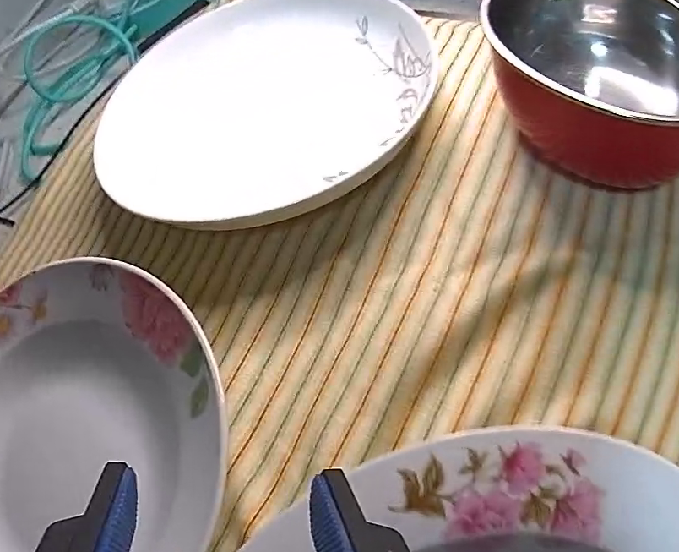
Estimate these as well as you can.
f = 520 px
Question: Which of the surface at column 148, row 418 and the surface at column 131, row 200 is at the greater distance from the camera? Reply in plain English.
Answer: The surface at column 131, row 200 is further away.

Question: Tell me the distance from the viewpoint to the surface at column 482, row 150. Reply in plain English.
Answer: Looks like 22.7 cm.

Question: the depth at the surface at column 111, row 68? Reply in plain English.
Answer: It's about 41.7 cm away.

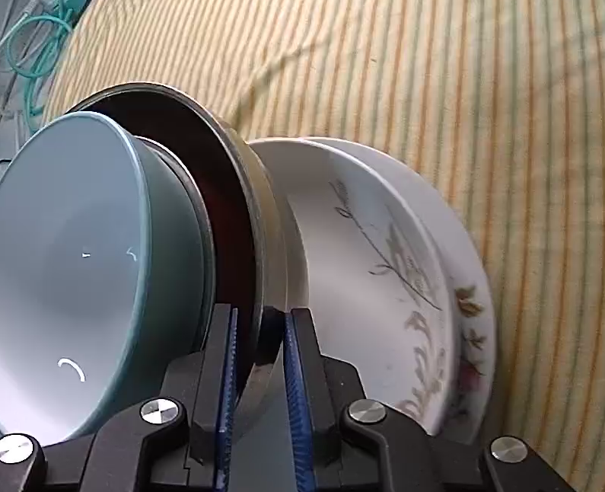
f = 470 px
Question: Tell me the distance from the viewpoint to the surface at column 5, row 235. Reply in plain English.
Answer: Looks like 15.8 cm.

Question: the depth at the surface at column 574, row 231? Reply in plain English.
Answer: It's about 18.8 cm away.

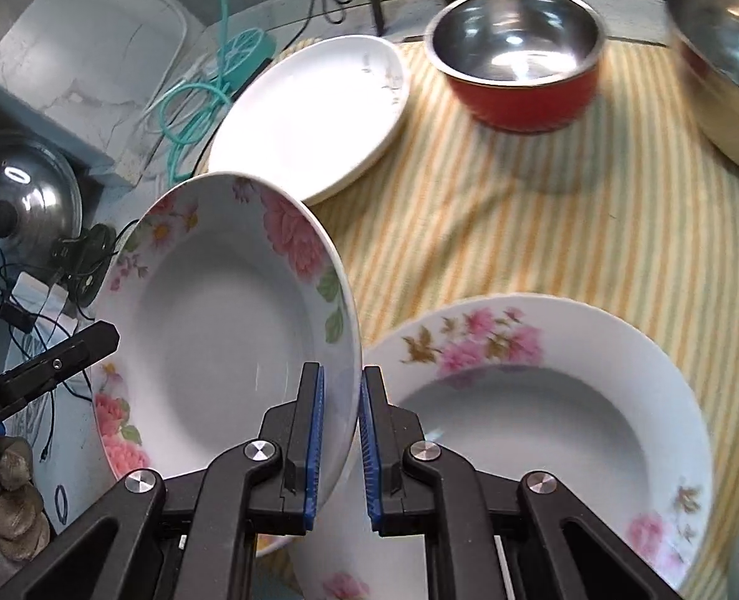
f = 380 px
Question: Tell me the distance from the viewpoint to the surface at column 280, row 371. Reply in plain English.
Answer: Looks like 15.5 cm.

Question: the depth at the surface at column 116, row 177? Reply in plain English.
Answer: It's about 47.6 cm away.

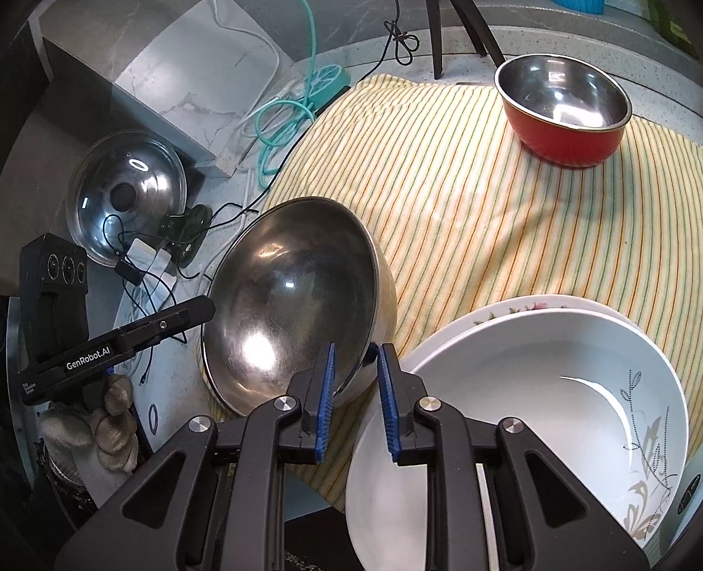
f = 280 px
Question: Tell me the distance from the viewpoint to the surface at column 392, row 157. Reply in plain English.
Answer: Looks like 24.1 cm.

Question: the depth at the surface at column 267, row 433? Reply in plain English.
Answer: It's about 6.5 cm away.

